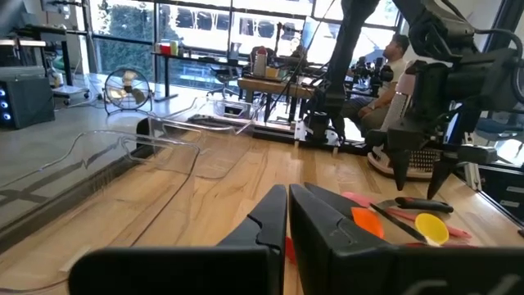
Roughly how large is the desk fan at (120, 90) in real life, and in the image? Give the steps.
Actual span ≈ 66.2 cm
Endpoints: (104, 92), (149, 88)
Span in the image = √((149 − 104)² + (92 − 88)²) = 45 px
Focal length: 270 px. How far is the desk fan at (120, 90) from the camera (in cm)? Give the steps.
Distance from the camera = focal length × actual span ÷ span in the image = 270 × 66.2 ÷ 45 = 397.2 cm
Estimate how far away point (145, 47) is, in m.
4.387
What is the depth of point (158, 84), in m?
4.576
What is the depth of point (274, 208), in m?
0.080
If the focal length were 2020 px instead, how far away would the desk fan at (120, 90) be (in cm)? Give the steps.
Distance from the camera = focal length × actual span ÷ span in the image = 2020 × 66.2 ÷ 45 = 2971.6 cm
